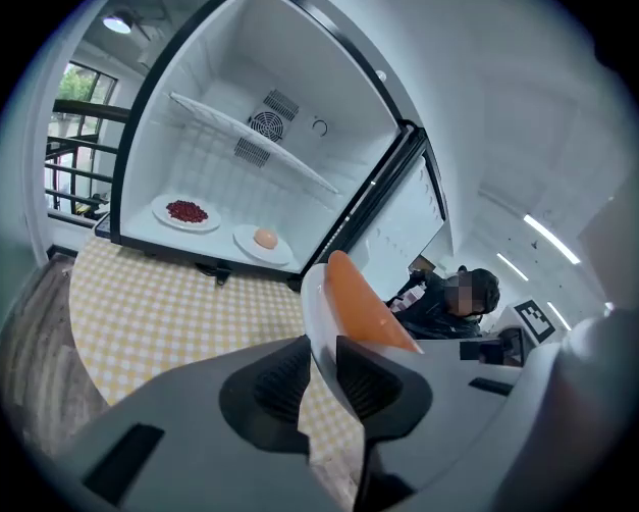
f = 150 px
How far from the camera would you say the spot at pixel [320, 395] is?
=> approximately 0.20 metres
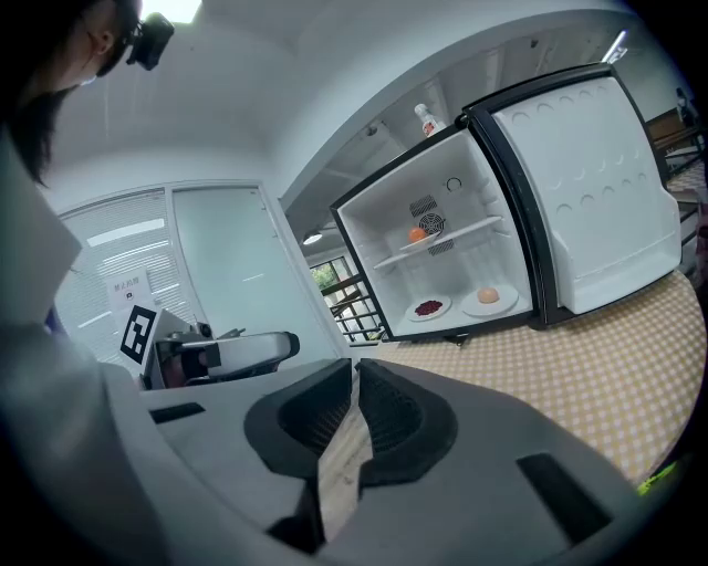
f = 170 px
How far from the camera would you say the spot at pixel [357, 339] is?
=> approximately 2.14 metres
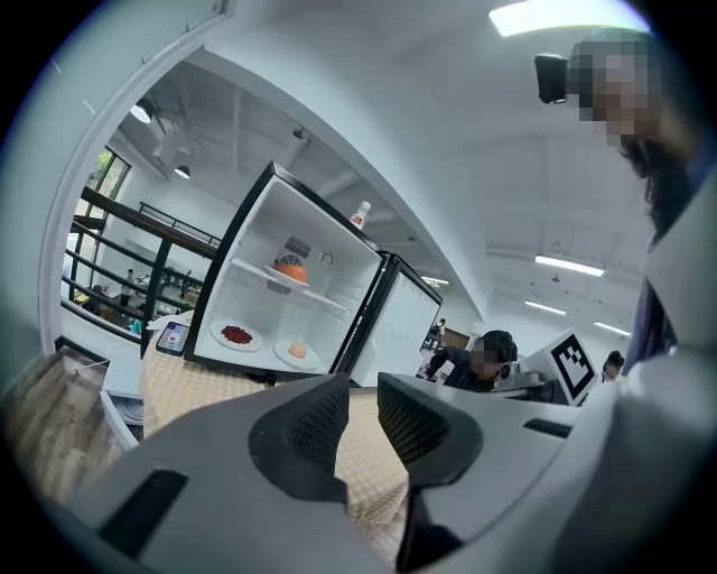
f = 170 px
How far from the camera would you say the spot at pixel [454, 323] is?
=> approximately 5.25 metres
